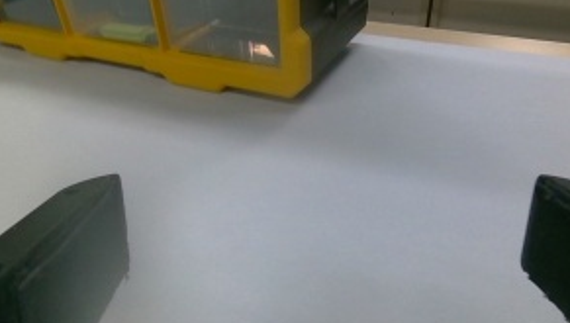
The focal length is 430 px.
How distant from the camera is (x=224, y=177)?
0.259 metres

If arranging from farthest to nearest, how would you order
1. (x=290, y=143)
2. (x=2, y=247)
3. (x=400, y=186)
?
1. (x=290, y=143)
2. (x=400, y=186)
3. (x=2, y=247)

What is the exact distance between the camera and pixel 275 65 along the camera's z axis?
0.324m

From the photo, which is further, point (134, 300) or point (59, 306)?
point (134, 300)

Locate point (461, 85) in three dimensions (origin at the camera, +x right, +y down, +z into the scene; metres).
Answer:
(0.142, -0.061, 0.341)

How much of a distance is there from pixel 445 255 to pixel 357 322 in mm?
58

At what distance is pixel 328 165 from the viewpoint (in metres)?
0.264

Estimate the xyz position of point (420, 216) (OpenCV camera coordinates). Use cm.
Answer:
(7.1, 2.9, 22.4)

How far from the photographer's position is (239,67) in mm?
330

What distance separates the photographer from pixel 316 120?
30.8cm

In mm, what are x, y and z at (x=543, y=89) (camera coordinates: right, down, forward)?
(202, -57, 331)

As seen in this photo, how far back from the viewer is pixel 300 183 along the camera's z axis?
0.251 metres

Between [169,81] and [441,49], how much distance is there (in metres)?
0.254

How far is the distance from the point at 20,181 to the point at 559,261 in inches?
11.21

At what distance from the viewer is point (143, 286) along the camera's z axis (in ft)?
0.641

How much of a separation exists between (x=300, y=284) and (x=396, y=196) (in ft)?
0.262

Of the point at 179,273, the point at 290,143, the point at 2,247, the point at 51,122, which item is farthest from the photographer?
the point at 51,122

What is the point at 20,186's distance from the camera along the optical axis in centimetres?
25.9

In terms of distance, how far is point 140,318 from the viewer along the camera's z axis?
0.182m

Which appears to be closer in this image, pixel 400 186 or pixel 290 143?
pixel 400 186

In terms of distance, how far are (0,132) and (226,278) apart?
0.231 meters

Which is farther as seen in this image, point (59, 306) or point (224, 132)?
point (224, 132)

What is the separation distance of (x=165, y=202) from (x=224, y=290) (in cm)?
7.4
